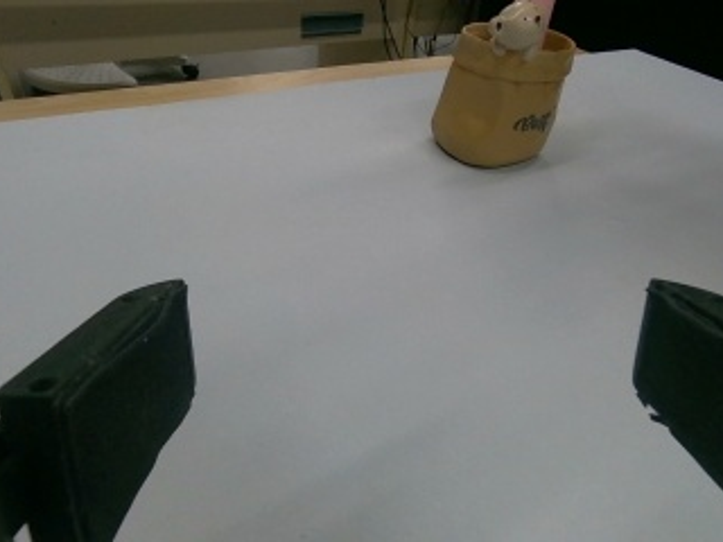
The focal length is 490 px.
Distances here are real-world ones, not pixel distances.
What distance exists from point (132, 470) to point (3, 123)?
0.352 meters

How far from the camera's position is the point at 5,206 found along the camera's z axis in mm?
253

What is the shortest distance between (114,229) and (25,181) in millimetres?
74

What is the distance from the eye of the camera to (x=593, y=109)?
448mm

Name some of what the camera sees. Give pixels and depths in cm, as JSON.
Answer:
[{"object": "cup", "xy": [500, 100], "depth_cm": 30.5}]

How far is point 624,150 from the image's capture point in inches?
15.07

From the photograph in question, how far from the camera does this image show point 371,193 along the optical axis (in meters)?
0.298

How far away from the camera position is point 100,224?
0.816 ft

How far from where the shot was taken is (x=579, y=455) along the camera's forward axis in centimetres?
17.3

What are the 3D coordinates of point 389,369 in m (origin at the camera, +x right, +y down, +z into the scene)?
(0.011, 0.039, 0.195)

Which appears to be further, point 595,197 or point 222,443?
point 595,197

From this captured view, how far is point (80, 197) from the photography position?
0.266 metres

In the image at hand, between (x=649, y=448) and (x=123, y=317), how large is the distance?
0.607ft

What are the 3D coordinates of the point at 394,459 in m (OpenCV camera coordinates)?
(0.011, 0.064, 0.165)

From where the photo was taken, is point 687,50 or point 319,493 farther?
point 687,50

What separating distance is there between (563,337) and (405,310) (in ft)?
0.233

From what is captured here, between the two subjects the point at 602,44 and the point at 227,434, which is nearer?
the point at 227,434

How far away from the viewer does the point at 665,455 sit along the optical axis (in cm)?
17.6
